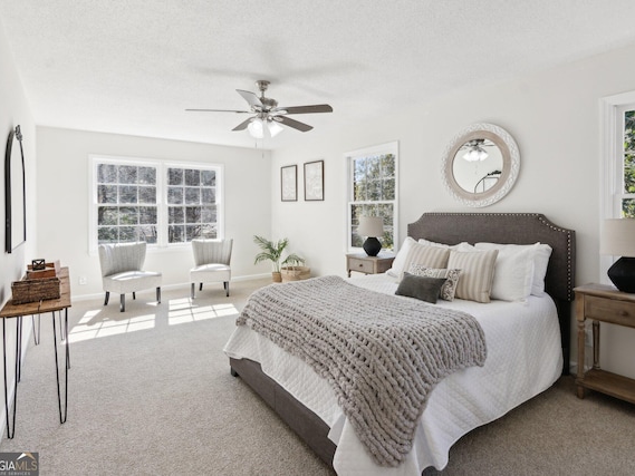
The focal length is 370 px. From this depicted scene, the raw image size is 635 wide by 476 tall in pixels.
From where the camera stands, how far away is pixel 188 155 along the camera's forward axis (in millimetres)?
6328

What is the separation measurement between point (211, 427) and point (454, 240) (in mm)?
2778

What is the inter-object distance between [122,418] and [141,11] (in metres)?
2.59

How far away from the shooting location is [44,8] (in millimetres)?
2285

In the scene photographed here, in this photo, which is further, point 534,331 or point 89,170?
point 89,170

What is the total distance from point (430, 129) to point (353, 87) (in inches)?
42.1

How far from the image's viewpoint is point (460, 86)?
355 centimetres

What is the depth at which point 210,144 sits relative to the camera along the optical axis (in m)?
6.49

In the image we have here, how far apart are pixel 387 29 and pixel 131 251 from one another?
178 inches

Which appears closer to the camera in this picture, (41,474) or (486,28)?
(41,474)

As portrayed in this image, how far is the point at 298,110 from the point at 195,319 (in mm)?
2868

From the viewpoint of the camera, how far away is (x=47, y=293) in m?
2.43

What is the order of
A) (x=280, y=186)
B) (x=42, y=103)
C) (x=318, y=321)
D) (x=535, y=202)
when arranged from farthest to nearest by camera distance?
(x=280, y=186) > (x=42, y=103) > (x=535, y=202) > (x=318, y=321)

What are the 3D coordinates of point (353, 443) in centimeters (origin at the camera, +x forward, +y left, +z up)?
(163, -16, -91)

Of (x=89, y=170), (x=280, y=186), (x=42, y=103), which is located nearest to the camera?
(x=42, y=103)

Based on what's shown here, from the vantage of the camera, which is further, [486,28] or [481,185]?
[481,185]

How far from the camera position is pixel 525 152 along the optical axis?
328 centimetres

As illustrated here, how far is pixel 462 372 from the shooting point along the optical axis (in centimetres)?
204

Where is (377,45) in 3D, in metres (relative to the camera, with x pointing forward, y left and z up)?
(2.70, -0.45, 1.42)

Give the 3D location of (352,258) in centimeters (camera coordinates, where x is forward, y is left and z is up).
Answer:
(460, -44, -25)

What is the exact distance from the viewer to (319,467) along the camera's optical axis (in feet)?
6.31

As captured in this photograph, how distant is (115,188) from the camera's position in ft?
19.1

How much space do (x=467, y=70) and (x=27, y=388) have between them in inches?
172
